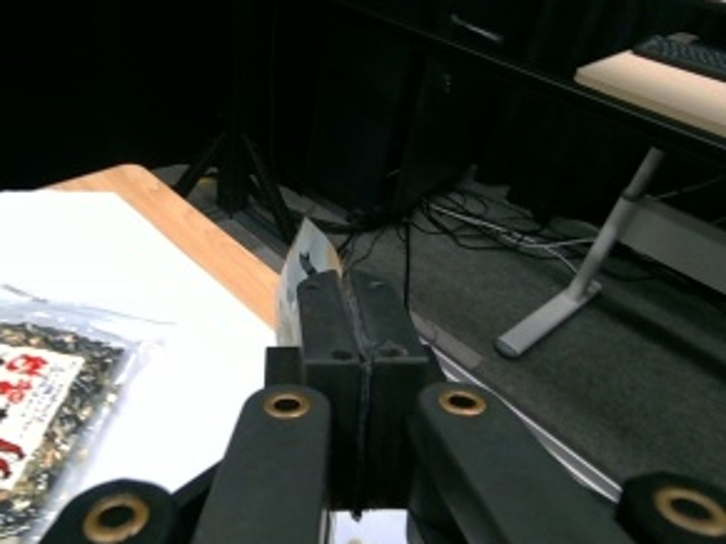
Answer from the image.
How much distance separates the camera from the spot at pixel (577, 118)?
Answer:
about 6.1 feet
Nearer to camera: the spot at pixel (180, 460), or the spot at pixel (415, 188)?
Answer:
the spot at pixel (180, 460)
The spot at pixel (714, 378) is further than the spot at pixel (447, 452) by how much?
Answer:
about 5.1 feet
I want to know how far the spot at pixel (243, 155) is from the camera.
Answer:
about 5.5 feet
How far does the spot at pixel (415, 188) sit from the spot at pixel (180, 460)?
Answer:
about 5.1 feet
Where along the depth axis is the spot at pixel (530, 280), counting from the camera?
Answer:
about 6.0 feet
